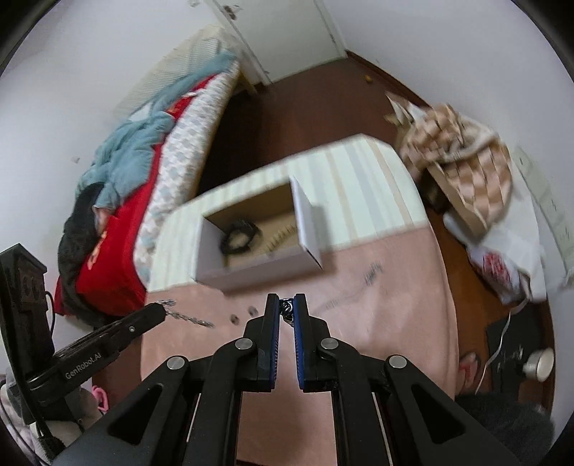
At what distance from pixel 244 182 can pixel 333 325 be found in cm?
34.6

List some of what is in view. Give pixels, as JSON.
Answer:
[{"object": "white plastic bag", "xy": [502, 265]}]

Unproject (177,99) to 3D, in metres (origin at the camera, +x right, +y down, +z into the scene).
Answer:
(-0.899, -1.194, 1.378)

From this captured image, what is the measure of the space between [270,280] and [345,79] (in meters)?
1.77

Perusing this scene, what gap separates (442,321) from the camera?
0.673ft

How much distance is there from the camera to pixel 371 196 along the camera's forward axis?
31.9 cm

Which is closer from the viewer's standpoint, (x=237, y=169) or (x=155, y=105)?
(x=237, y=169)

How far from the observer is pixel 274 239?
0.36 m

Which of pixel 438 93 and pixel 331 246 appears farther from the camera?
pixel 438 93

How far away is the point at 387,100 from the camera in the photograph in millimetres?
1050

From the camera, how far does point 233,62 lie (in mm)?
1303

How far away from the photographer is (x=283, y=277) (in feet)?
1.06

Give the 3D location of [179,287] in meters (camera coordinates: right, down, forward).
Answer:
(-0.217, 0.090, 0.412)

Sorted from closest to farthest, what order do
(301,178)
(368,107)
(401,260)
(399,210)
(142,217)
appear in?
(401,260)
(399,210)
(301,178)
(142,217)
(368,107)

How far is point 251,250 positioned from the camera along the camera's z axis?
14.61 inches

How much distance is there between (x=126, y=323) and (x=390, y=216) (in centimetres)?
33.4

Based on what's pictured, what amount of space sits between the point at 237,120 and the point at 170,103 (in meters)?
0.63

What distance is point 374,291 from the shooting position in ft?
0.85
